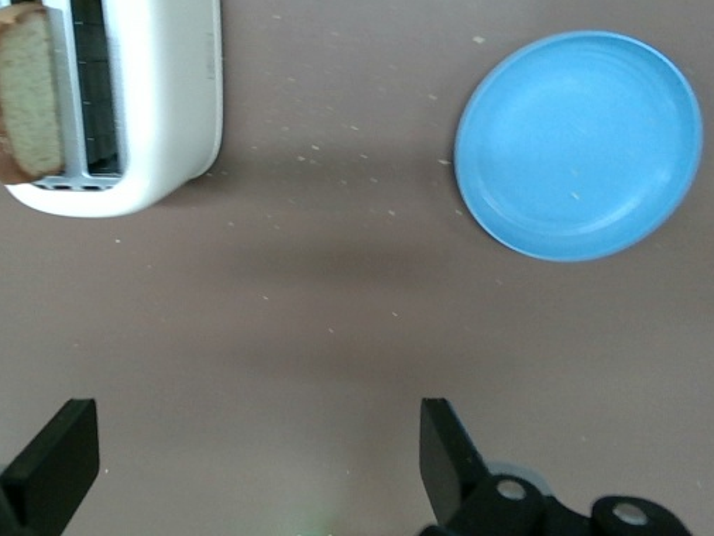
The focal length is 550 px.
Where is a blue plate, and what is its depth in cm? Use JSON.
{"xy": [577, 154], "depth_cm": 48.2}
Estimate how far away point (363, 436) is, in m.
0.598
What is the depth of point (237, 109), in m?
0.515
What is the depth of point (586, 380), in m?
0.546
